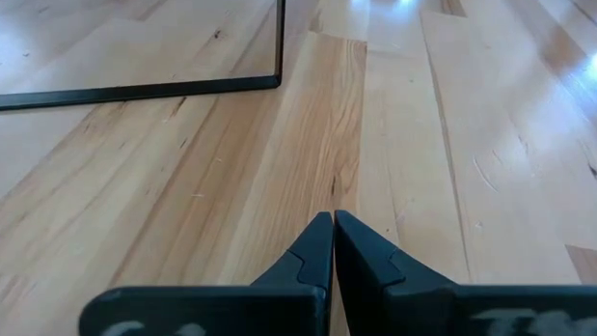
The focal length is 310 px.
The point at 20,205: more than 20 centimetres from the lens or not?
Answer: No.
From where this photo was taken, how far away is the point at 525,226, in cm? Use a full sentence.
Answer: The estimated depth of the point at 525,226 from the camera is 13.0 centimetres.
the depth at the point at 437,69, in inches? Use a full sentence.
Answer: The distance from the camera to the point at 437,69 is 8.3 inches.
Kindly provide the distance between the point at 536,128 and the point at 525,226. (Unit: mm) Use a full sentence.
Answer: Measured in 3D, the distance from the point at 536,128 to the point at 525,226 is 78 millimetres.
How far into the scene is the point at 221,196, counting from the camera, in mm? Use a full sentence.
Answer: Relative to the camera, the point at 221,196 sits at a depth of 127 millimetres.
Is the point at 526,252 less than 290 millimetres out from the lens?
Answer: Yes.
